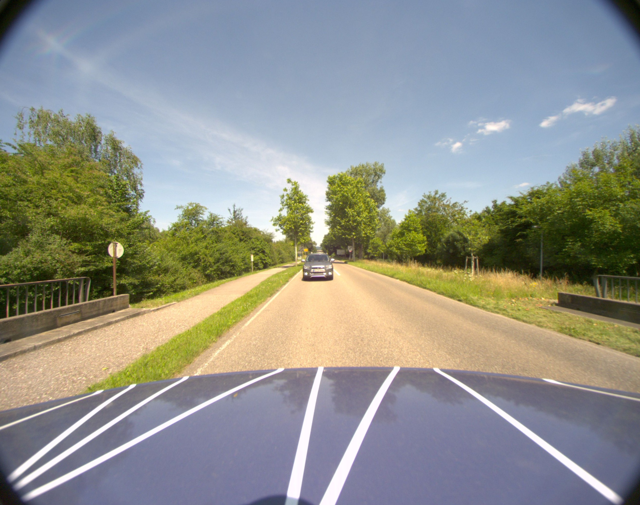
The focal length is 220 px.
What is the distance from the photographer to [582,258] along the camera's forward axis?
45.6ft

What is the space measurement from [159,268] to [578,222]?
2449cm

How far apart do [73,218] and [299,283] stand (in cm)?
907

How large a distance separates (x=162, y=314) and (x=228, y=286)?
6281 millimetres

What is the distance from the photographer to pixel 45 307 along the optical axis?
19.8 feet

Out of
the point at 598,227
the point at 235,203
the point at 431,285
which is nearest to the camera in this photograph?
the point at 431,285

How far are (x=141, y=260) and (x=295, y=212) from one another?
1950 centimetres

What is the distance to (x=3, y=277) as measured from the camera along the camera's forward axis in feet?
17.5

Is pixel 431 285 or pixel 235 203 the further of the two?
pixel 235 203

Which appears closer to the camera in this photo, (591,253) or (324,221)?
(591,253)

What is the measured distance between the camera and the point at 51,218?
704 cm

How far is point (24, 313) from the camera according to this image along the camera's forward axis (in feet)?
16.1

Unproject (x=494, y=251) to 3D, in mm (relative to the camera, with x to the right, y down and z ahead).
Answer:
(17998, -336, 23294)

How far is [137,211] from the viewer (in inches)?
466

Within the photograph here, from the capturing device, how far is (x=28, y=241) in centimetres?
681

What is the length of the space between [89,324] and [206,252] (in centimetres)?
1002

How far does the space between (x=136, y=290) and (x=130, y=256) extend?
1897 mm

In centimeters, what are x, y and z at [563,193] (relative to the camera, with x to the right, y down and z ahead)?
(1524, -388, 1415)

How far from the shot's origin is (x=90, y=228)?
23.8ft

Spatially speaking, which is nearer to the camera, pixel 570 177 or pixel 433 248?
pixel 570 177

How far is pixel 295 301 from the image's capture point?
809 cm

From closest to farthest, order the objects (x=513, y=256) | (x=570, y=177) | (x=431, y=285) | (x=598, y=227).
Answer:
(x=431, y=285) → (x=598, y=227) → (x=570, y=177) → (x=513, y=256)

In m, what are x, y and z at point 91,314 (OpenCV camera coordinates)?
(-5.44, 1.41, 5.32)
